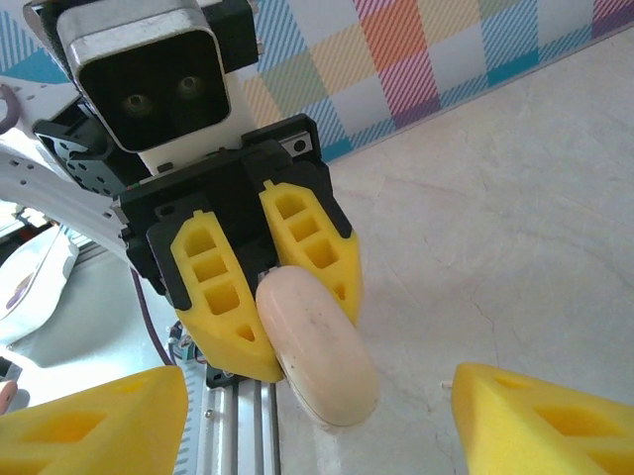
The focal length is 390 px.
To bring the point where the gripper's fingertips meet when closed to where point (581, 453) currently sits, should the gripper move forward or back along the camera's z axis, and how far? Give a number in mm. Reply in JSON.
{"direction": "back", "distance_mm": 38}

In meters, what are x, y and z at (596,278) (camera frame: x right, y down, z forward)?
(0.263, 0.037, 0.356)

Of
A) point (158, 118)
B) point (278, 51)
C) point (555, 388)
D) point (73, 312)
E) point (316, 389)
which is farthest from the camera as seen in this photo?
point (73, 312)

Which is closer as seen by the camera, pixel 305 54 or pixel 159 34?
pixel 159 34

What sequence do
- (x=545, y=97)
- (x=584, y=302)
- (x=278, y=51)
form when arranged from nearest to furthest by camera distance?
(x=584, y=302) < (x=545, y=97) < (x=278, y=51)

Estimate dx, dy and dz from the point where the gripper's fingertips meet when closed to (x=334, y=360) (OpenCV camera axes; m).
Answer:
(0.004, -0.003, 0.011)

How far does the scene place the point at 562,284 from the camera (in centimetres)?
36.6

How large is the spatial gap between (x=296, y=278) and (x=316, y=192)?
44mm

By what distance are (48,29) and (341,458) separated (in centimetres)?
36.6

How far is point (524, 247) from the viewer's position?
407 millimetres

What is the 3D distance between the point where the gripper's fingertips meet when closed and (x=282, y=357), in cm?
2.2

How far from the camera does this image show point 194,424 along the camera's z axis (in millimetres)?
437

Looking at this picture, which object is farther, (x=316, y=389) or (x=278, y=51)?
(x=278, y=51)

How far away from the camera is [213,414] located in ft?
1.427

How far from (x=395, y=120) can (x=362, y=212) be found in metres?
0.252

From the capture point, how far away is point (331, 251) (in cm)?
14.2

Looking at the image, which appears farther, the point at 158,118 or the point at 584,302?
the point at 584,302

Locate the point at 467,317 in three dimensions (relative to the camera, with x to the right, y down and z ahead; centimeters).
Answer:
(15.4, 7.8, 38.5)

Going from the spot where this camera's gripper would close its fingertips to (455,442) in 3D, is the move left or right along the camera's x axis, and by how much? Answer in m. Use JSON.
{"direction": "right", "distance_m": 0.117}

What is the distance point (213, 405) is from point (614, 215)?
47.2 centimetres

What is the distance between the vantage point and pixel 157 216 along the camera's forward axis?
157 millimetres

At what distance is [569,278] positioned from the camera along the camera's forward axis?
0.367 metres

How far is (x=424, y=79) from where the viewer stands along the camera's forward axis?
2.170 ft

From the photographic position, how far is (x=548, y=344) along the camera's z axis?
337 mm

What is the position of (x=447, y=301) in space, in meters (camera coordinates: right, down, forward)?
(0.141, 0.065, 0.405)

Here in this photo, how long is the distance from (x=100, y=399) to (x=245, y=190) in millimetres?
109

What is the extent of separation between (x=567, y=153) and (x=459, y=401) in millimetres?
483
